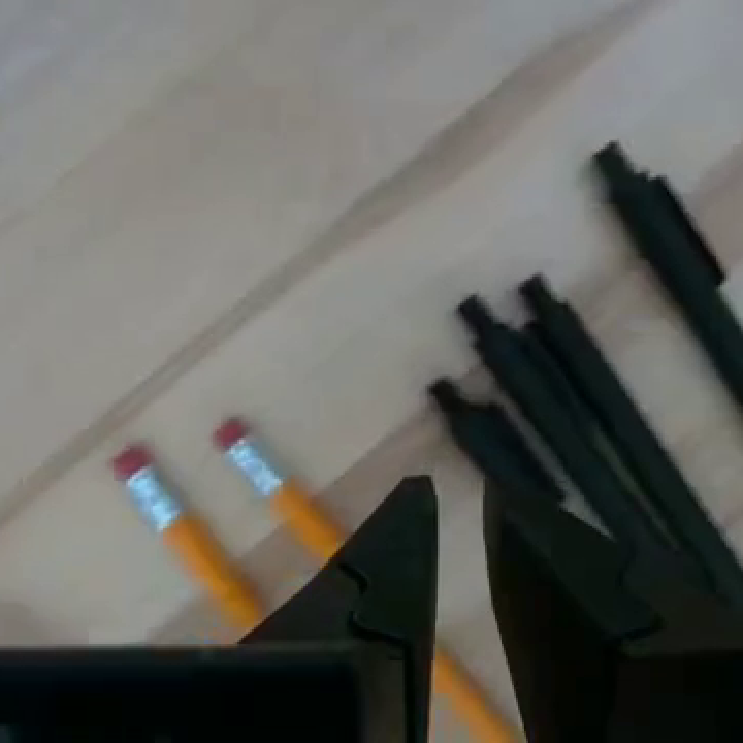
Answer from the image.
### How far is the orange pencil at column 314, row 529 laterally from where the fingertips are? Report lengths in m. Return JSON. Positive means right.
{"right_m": -0.028}

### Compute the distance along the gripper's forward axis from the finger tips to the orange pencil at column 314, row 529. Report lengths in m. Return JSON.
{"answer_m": 0.041}

